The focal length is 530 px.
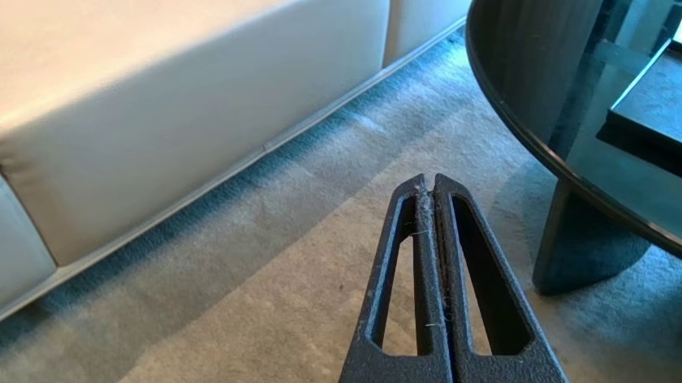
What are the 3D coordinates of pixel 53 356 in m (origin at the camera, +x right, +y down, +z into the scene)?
(-0.470, 0.273, 0.897)

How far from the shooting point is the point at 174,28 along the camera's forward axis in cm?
79.2

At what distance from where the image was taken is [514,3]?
86.2cm

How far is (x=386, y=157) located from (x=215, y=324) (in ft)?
1.892

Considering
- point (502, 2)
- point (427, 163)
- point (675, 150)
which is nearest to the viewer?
point (675, 150)

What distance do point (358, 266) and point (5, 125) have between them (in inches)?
23.91

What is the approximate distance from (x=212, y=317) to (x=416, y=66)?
3.149 feet

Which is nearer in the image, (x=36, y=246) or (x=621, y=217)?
(x=621, y=217)

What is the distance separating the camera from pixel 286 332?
92.2cm

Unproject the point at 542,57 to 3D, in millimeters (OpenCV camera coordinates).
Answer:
(287, -190, 744)

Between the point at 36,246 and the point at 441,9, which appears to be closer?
the point at 36,246

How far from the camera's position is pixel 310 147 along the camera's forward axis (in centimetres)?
131.4

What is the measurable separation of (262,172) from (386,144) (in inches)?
12.35

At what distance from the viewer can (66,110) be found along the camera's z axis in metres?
0.696

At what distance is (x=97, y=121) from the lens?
0.732 meters

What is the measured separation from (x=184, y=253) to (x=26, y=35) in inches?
17.81

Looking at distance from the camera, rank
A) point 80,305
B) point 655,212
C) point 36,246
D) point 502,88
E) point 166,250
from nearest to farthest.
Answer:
point 655,212 < point 502,88 < point 36,246 < point 80,305 < point 166,250

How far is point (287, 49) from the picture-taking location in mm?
955

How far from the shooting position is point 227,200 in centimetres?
116.3

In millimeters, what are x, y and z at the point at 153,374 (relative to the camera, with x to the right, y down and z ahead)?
(-301, 297, 868)

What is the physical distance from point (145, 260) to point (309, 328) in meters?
0.347

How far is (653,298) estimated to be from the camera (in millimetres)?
965
